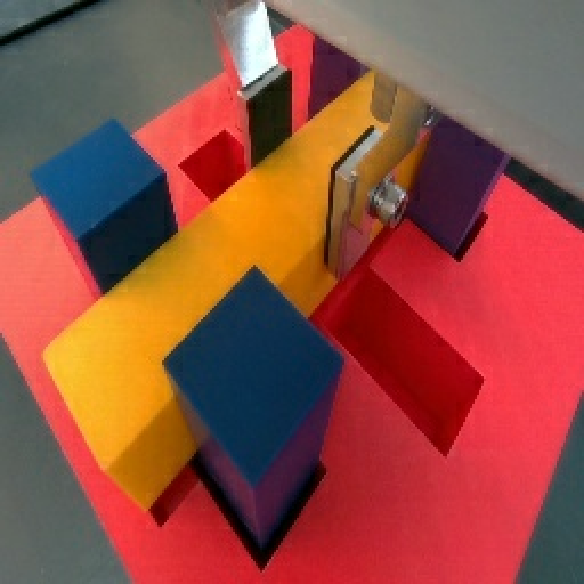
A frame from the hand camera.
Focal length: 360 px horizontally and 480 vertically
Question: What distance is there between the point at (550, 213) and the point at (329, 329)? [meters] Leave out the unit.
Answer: 0.130

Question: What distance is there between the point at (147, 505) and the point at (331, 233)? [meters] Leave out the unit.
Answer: 0.089

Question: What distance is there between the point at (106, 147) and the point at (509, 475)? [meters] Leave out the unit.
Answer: 0.165

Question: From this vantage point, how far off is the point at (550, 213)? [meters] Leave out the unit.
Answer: 0.191

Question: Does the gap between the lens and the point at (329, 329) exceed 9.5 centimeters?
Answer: yep

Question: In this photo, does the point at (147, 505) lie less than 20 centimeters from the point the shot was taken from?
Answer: yep

